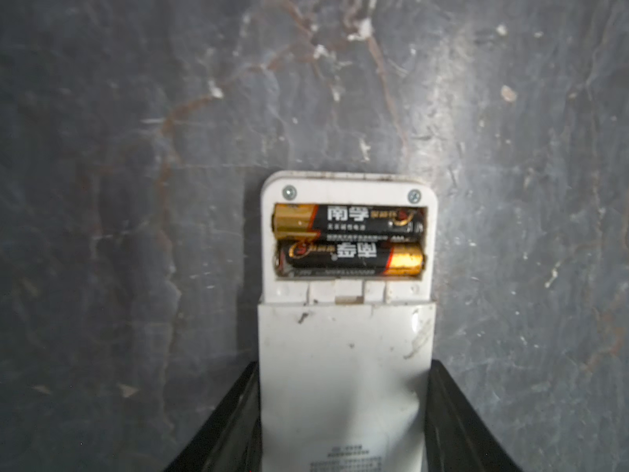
Range to the remote @ <345, 359>, in centimeters? No need to be exact. Reply in plain English. -> Around 8 cm.
quick check: the point at <624, 301> or the point at <217, 71> closer to cam? Reply in plain English. -> Pretty sure it's the point at <217, 71>.
The point at <170, 369>: how much farther than the point at <299, 23>, in centimeters? No need to be exact. Reply in plain English. -> Just about 2 cm.
Range to the point at <216, 449>, in centimeters? No need to be exact. Reply in plain English. -> Roughly 6 cm.
Range to the point at <94, 36>, in centimeters? No need to be exact. Reply in plain English. -> 8 cm, roughly.
How far is the point at <94, 36> to the remote @ <345, 359>, in centimeters? No need to be exact. Reply in plain English. -> I'd say 11 cm.
